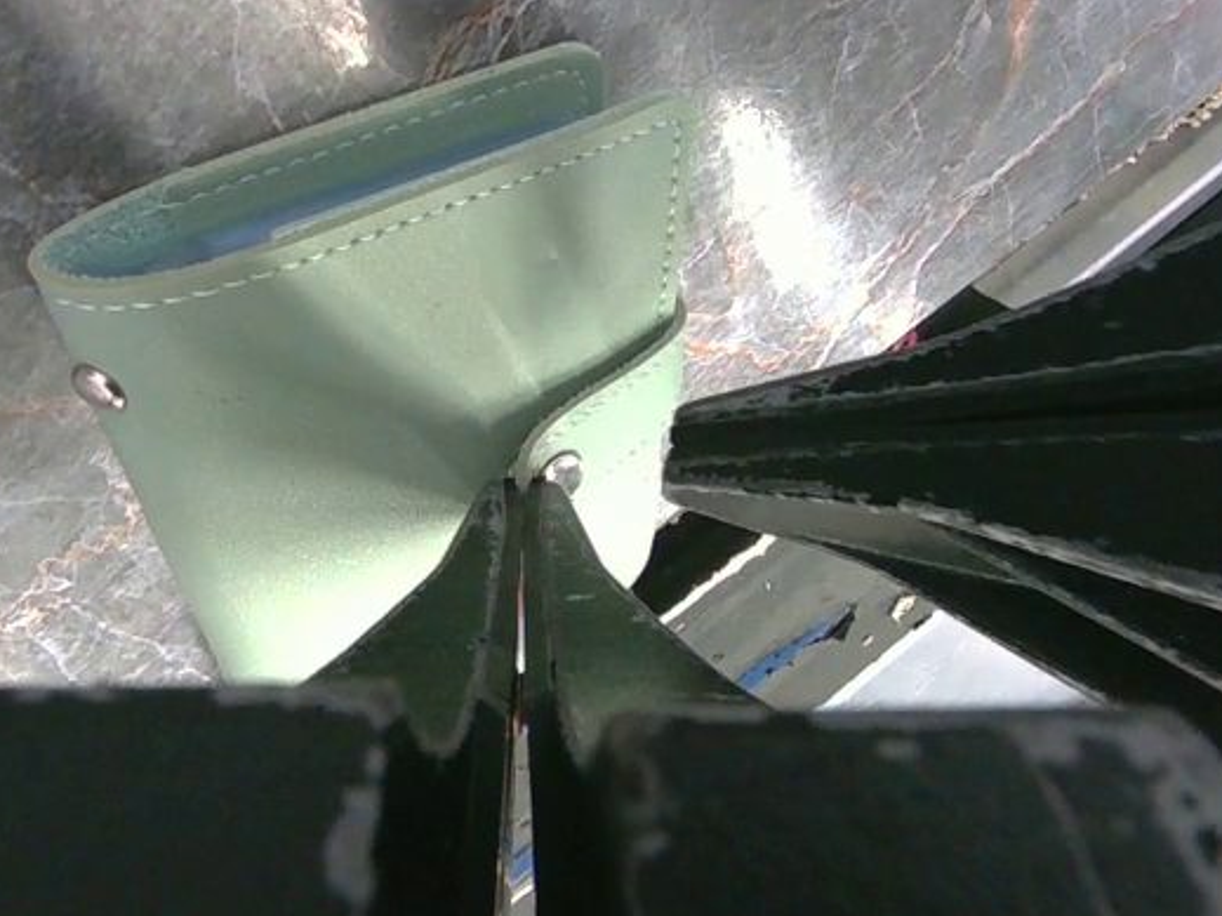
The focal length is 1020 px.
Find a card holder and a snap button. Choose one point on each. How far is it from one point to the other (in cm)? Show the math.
Card holder: pixel (370, 352), depth ≈ 12.1 cm
Snap button: pixel (561, 472), depth ≈ 14.7 cm
Difference across the image ≈ 2.9 cm
Depth difference = 14.7 - 12.1 = 2.6 cm
Straight-line distance = sqrt(difference across the image^2 + depth difference^2) = sqrt(2.9^2 + 2.6^2) = 3.9 cm
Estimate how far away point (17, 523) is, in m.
0.13
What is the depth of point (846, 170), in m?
0.18
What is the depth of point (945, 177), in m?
0.20
